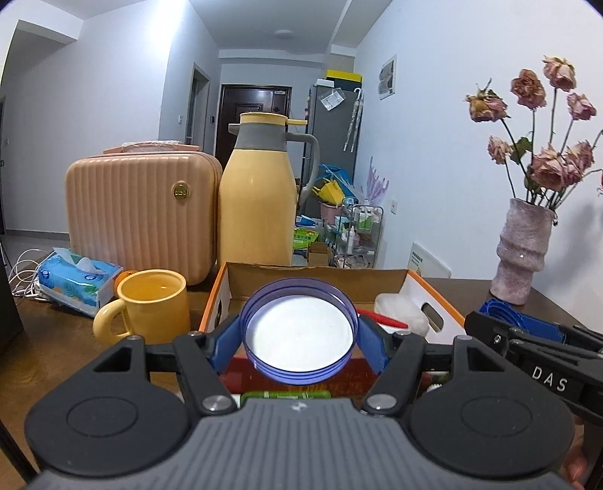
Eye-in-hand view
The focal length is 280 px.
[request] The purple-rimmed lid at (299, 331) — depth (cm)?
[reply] ~15.2 cm.
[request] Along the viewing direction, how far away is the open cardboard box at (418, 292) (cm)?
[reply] ~44.3 cm.
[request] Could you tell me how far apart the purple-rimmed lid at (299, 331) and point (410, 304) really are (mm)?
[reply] ~331 mm.
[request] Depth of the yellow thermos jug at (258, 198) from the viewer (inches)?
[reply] ~17.1 in.
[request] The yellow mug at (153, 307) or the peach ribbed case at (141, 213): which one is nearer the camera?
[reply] The yellow mug.
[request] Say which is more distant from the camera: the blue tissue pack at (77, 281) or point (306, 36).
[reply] Point (306, 36).
